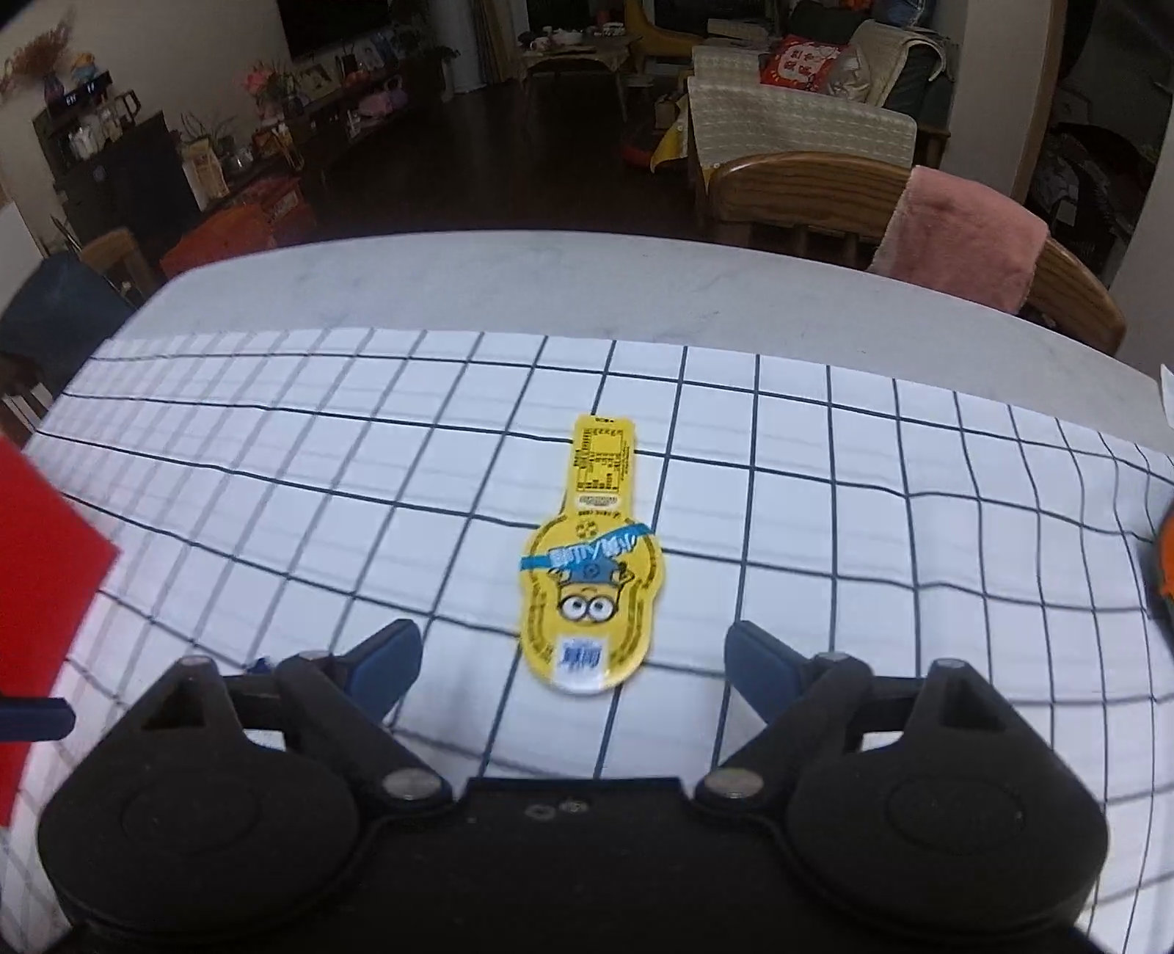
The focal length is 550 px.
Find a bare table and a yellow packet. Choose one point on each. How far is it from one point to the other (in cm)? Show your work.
Bare table: pixel (513, 287), depth ≈ 31.9 cm
Yellow packet: pixel (591, 587), depth ≈ 19.2 cm
Gap across the image ≈ 16.8 cm
Depth gap = 31.9 - 19.2 = 12.7 cm
Straight-line distance = sqrt(gap across the image^2 + depth gap^2) = sqrt(16.8^2 + 12.7^2) = 21.1 cm
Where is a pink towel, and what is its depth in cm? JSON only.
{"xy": [962, 243], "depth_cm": 36.0}
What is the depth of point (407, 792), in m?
0.054
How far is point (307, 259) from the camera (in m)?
0.387
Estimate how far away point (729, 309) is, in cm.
29.0
